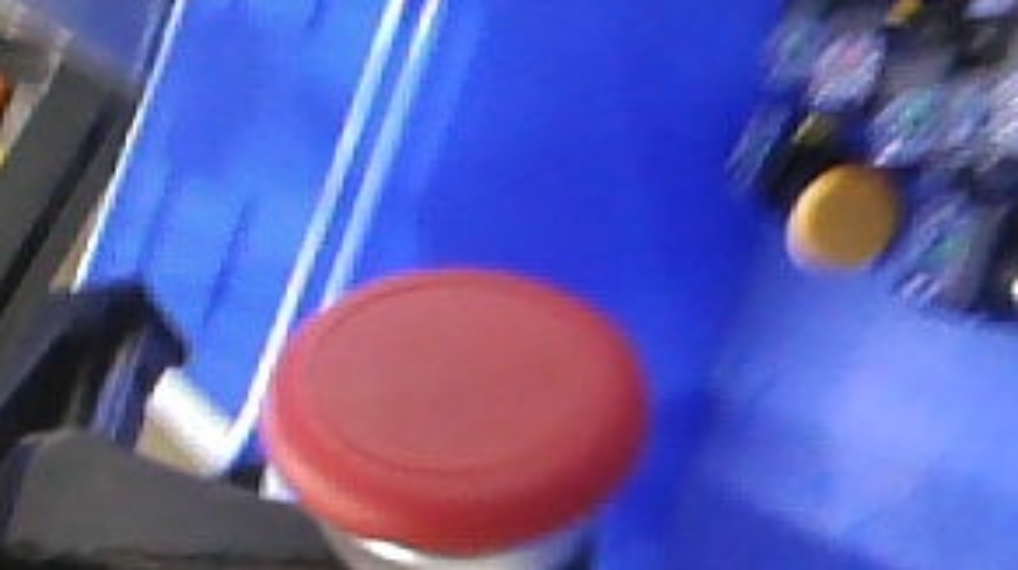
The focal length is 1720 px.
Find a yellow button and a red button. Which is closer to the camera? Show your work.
Yellow button: pixel (841, 225), depth ≈ 60.0 cm
Red button: pixel (453, 410), depth ≈ 16.4 cm
Comparison: 16.4 < 60.0
Closer: red button
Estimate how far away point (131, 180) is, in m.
1.043
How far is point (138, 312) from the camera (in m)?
0.278
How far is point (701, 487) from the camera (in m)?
0.661
